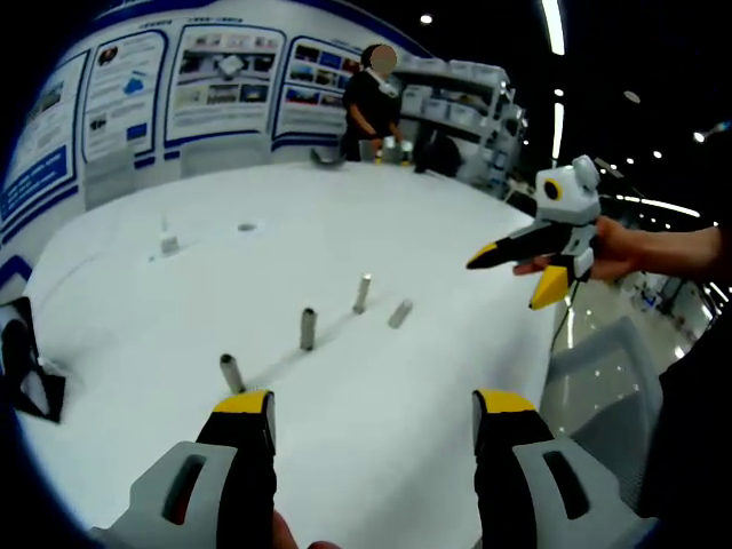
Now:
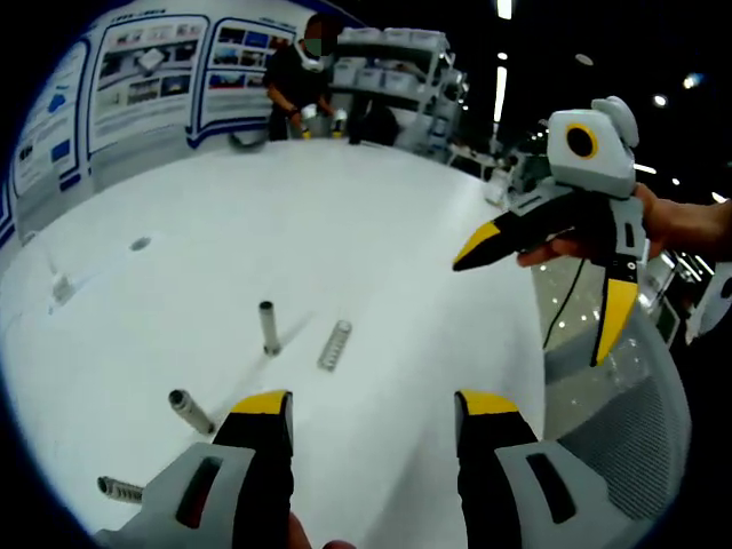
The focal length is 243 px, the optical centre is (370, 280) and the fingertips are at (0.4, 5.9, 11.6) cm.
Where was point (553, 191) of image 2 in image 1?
[538, 224]
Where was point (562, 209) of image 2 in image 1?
[540, 235]
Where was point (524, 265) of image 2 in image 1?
[517, 274]
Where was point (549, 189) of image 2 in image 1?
[536, 223]
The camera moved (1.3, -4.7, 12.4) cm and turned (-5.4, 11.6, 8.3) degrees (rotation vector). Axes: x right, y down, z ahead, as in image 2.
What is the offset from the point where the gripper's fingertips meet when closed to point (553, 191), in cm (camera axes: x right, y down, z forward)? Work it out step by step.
In image 1: (538, 224)
Lens distortion: too large to triangulate
Depth ≈ 15.0 cm
Right of the camera ≈ 15.2 cm
Down from the camera ≈ -7.4 cm
From the fingertips = (right, down, depth) - fingertips = (15.2, -7.4, 15.0) - (0.4, 5.9, 11.6) = (14.8, -13.3, 3.4) cm
Would closing now pinch that exact spot? no
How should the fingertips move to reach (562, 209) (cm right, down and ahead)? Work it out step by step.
In image 1: (540, 235)
Lens distortion: too large to triangulate
Depth ≈ 14.0 cm
Right of the camera ≈ 15.0 cm
Down from the camera ≈ -5.5 cm
From the fingertips = (right, down, depth) - fingertips = (15.0, -5.5, 14.0) - (0.4, 5.9, 11.6) = (14.6, -11.4, 2.4) cm
Would closing now pinch that exact spot? no
